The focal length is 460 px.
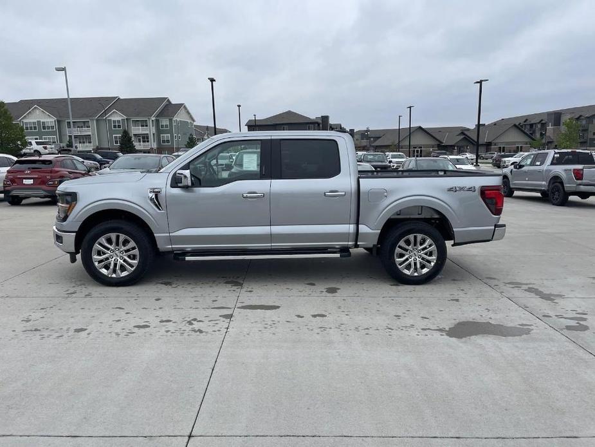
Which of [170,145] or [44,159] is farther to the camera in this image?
[170,145]

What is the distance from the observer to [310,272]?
676 cm

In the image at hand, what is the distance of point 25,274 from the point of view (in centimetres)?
665

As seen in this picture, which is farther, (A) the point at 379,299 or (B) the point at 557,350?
(A) the point at 379,299

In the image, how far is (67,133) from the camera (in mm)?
77125

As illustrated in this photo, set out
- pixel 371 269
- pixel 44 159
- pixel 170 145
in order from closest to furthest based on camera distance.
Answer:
1. pixel 371 269
2. pixel 44 159
3. pixel 170 145

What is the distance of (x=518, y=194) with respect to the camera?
20.0 meters

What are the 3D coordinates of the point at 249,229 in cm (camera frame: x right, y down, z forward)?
(-60, 8, 582)

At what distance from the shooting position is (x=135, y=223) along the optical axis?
597cm

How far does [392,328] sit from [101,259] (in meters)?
3.72

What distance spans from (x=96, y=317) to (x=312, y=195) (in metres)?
2.85

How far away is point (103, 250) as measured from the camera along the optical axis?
5.83 m

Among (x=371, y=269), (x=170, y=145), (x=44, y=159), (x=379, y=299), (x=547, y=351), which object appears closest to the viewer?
(x=547, y=351)

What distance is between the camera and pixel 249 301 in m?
5.43

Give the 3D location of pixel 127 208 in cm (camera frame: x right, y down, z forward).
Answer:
(-212, -19, 571)

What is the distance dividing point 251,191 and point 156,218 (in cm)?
123

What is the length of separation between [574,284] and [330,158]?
12.1 ft

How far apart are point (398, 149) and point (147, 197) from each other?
7547cm

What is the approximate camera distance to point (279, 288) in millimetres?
5918

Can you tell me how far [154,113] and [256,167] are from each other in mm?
76646

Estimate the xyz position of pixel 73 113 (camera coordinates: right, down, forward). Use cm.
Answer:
(-3714, -1830, 7625)

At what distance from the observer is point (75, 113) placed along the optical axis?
75.8 m
